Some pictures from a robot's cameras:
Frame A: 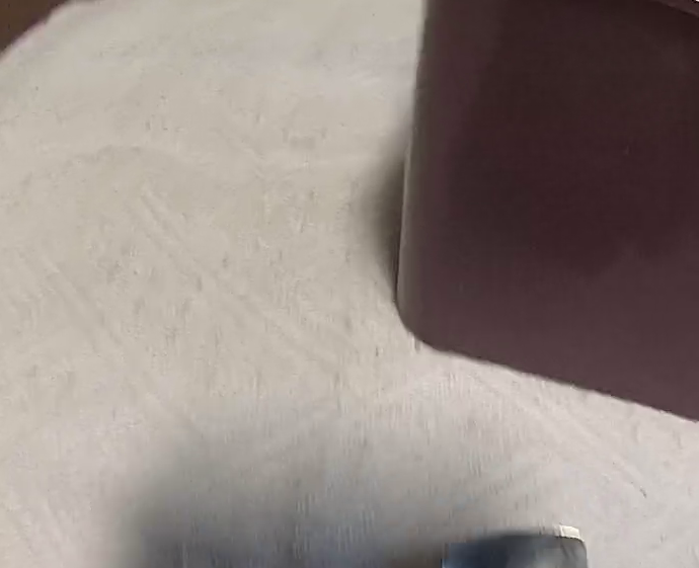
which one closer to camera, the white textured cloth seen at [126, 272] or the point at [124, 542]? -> point at [124, 542]
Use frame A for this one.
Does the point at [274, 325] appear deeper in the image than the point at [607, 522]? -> Yes.
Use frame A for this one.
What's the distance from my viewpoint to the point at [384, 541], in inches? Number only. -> 4.9
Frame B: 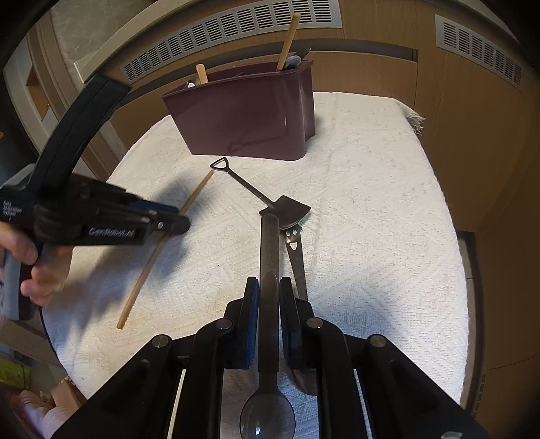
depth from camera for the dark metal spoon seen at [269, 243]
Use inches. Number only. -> 5.5
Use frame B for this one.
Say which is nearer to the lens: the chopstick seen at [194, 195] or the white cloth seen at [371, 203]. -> white cloth
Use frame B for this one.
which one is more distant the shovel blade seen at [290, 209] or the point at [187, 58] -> point at [187, 58]
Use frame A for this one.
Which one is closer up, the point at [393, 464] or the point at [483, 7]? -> point at [483, 7]
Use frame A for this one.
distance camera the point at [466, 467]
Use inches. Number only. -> 5.3
